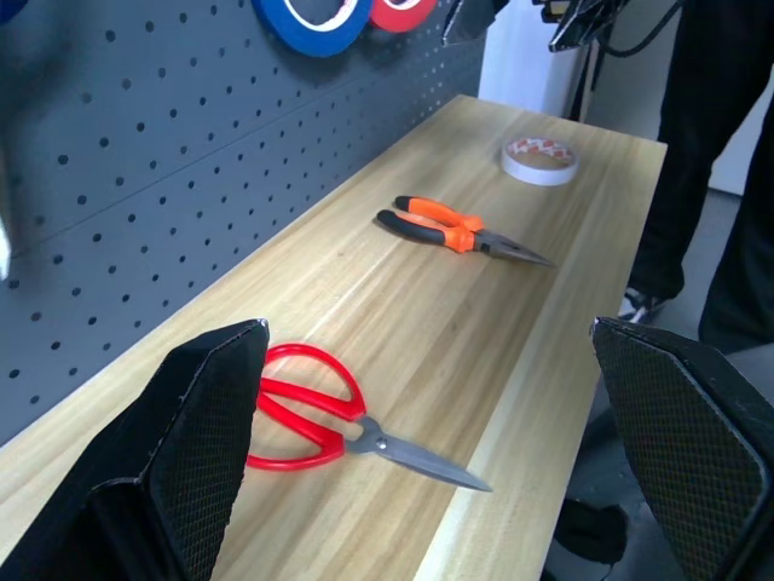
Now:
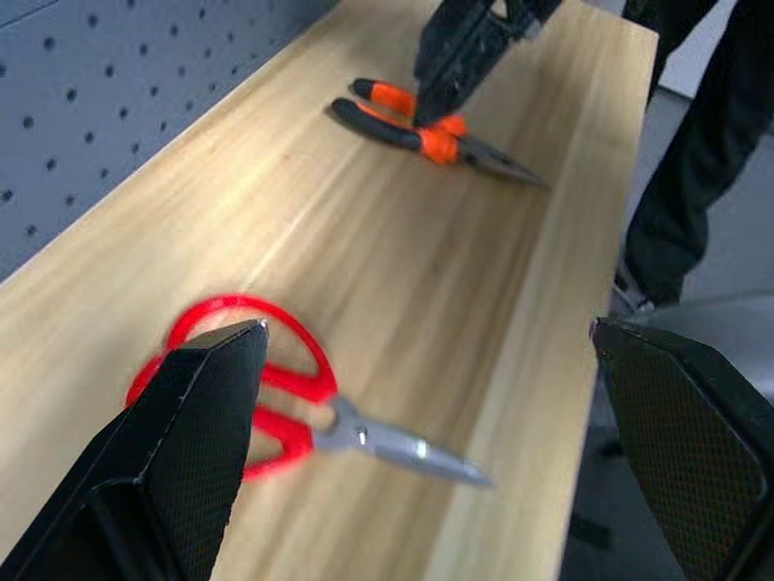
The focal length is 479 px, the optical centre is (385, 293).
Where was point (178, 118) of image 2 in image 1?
[266, 230]
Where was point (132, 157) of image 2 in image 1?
[233, 256]
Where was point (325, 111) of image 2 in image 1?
[373, 221]
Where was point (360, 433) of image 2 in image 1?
[381, 444]
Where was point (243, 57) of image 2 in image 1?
[315, 188]
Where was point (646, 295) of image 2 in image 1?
hidden
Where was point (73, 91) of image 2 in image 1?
[200, 212]
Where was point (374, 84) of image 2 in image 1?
[410, 199]
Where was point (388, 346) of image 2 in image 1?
[409, 383]
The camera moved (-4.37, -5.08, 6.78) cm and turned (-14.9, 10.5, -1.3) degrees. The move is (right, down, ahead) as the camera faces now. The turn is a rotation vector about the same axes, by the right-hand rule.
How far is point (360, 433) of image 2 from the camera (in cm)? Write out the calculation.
Match in image 1: (381, 444)
Lens distortion: small
Without the rotation = (381, 444) rotated by (14.9, -10.5, 1.3) degrees = (292, 315)
Shift in y = 315 - 433 = -118 px
Pixels from centre = 315 - 293 = 22 px
Depth = (focal length * move down - pixels from centre * move ahead) / shift = (479 * (-5.08) - 22 * 6.78) / (-118) = (-2433.32 - 149.16) / (-118) = -2582.48 / (-118) = 21.9 cm
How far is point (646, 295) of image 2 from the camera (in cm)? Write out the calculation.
Match in image 1: hidden, so can't triangulate
Estimated depth ~ 106.8 cm
